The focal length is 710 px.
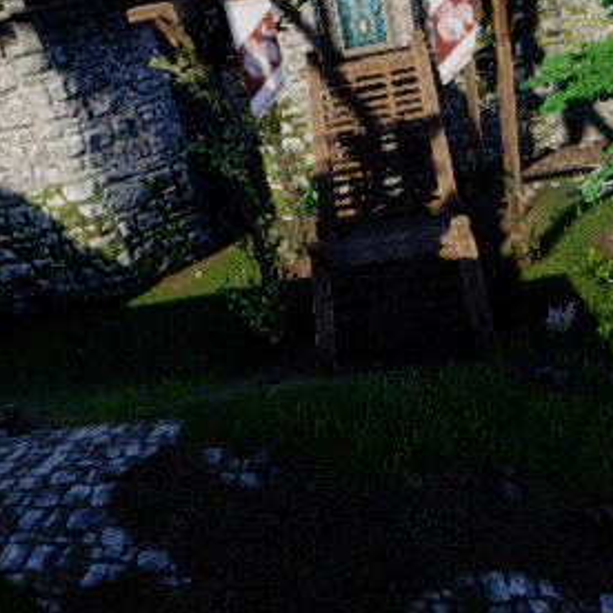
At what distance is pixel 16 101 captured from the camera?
21.0 m

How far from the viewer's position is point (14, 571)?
7880 mm

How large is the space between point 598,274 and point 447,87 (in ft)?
37.0

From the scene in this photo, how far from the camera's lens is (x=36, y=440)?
35.1 ft

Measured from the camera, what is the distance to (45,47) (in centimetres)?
2049

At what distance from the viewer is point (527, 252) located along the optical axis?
15.5 meters

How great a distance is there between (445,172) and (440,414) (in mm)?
9009

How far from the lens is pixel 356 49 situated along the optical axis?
76.6 ft

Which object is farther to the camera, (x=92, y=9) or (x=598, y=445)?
(x=92, y=9)

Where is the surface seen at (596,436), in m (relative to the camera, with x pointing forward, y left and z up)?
(9.46, -4.10, -1.85)

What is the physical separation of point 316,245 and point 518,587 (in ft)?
28.1

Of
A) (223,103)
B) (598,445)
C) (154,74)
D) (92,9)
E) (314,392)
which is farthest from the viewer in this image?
(154,74)

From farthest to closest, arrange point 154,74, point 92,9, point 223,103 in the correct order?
point 154,74, point 92,9, point 223,103

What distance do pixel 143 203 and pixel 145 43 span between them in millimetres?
4707

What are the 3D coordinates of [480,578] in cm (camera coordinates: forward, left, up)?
(782, -204, -317)

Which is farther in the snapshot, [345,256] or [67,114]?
[67,114]

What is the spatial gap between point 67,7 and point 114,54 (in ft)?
5.68

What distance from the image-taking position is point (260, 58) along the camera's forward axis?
46.3ft

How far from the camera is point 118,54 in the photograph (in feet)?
71.3

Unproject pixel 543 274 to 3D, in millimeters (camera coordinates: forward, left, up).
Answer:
(15171, -5236, 658)

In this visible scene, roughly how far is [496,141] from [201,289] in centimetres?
1136

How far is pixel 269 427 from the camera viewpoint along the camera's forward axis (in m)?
10.0
